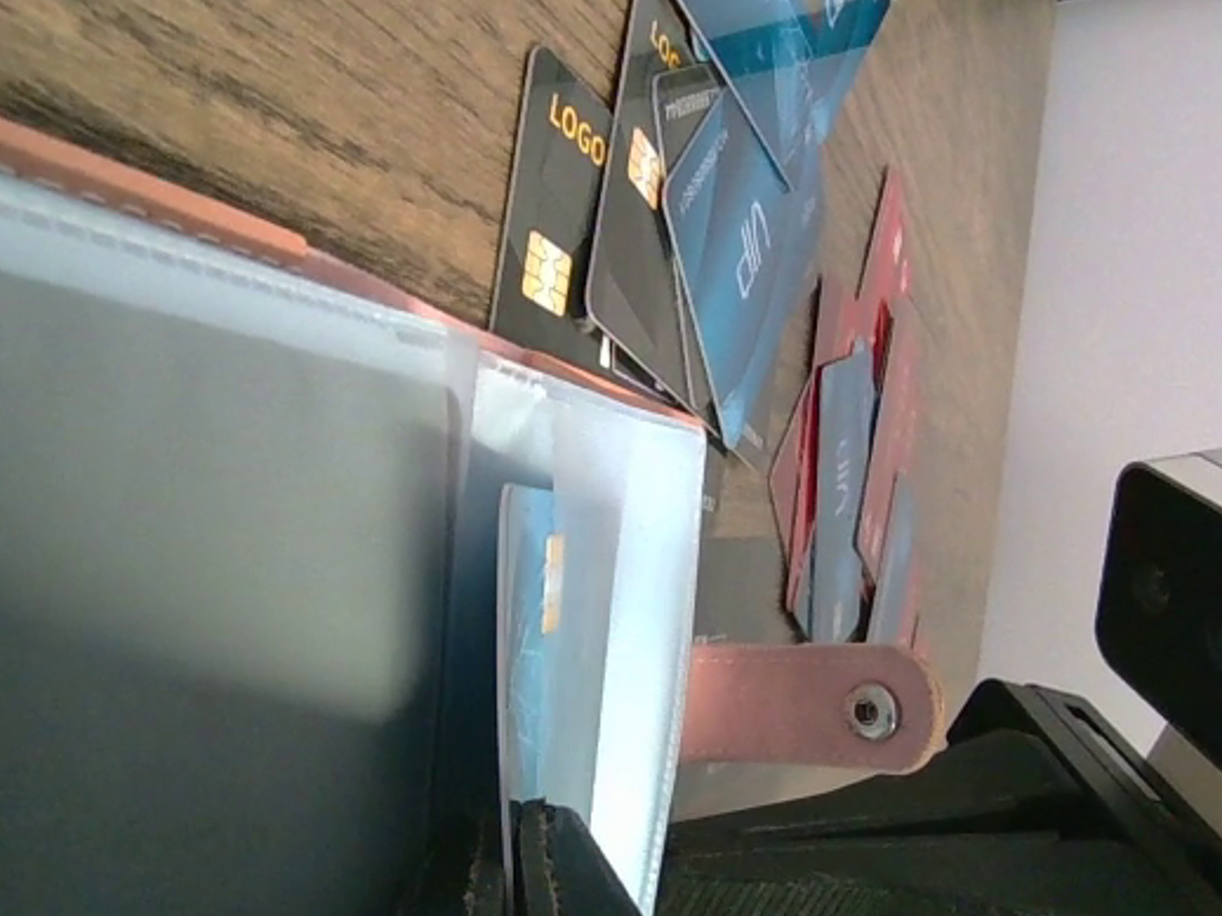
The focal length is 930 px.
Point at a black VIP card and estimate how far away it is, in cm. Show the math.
Position in the image: (561, 121)
Endpoints: (552, 52), (552, 354)
Apparent size = 354 − 52 = 302 px
Real size ≈ 3.8 cm
Depth = focal length × real size / apparent size = 930 × 3.8 / 302 = 11.7 cm
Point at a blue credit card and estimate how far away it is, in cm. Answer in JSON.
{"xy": [844, 432], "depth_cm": 25.2}
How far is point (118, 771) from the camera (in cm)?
6.6
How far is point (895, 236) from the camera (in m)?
0.295
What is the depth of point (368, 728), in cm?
9.0
